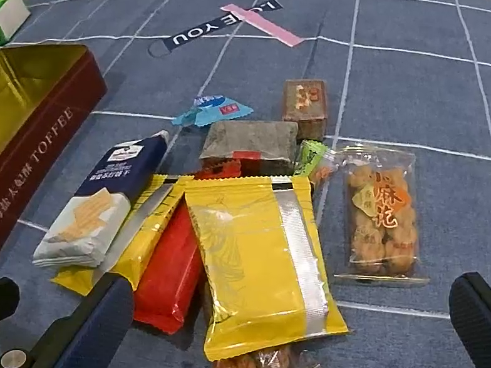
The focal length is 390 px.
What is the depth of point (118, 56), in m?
0.384
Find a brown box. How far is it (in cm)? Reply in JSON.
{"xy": [305, 97], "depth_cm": 28.5}
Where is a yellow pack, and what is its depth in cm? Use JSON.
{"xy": [260, 247], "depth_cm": 19.1}
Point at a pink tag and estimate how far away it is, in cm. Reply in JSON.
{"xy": [253, 18], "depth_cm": 40.6}
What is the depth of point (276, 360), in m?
0.167
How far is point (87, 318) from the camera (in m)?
0.078
